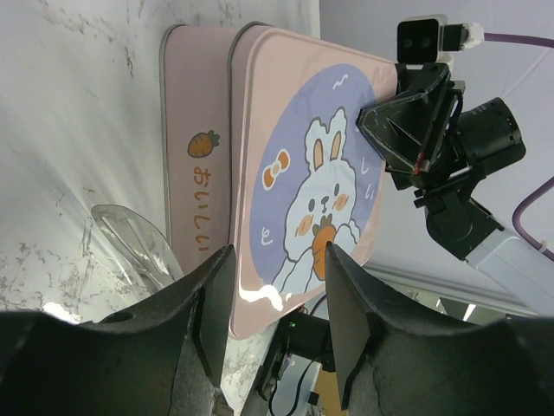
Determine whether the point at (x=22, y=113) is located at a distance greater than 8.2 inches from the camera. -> no
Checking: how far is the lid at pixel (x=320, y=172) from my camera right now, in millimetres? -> about 227 millimetres
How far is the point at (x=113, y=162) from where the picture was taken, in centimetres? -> about 16 centimetres
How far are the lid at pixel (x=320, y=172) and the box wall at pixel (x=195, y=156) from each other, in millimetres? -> about 83 millimetres
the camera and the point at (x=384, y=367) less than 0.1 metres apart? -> yes
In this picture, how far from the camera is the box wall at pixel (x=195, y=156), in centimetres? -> about 19 centimetres
